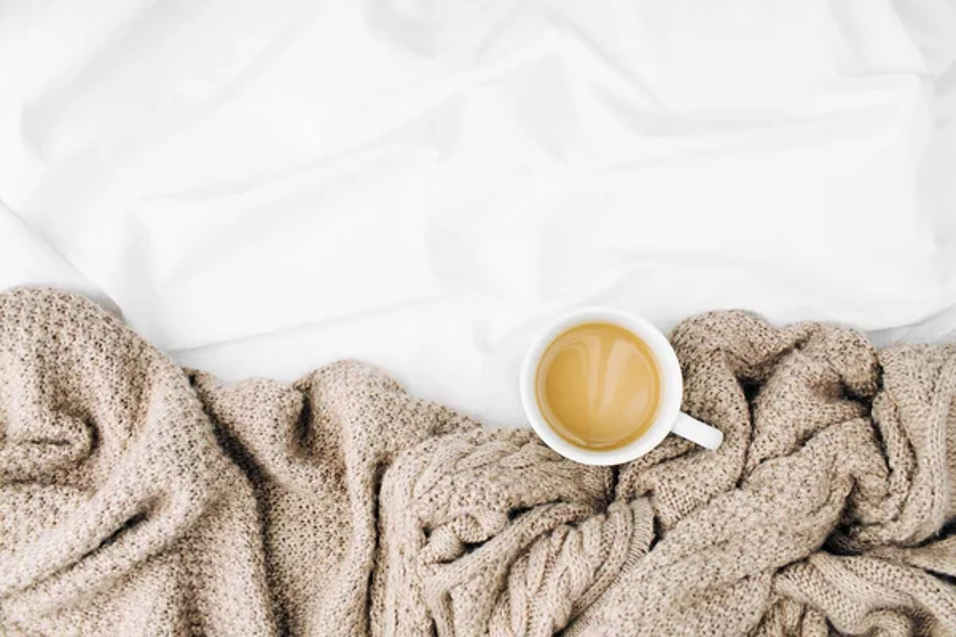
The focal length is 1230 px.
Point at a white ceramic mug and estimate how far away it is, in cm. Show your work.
Location: (666, 403)
Opposite edges: (526, 354), (722, 437)
Size in pixels = √((722 - 526)² + (437 - 354)²) = 213 px
Real size ≈ 11.3 cm
Distance = focal length · real size / size in pixels = 1230 · 11.3 / 213 = 65.3 cm
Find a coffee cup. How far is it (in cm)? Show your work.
Location: (606, 389)
Opposite edges: (526, 352), (722, 440)
Size in pixels = √((722 - 526)² + (440 - 352)²) = 215 px
Real size ≈ 11.9 cm
Distance = focal length · real size / size in pixels = 1230 · 11.9 / 215 = 68.1 cm
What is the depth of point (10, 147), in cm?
70.8
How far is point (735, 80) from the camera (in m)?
0.714
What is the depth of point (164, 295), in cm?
72.1
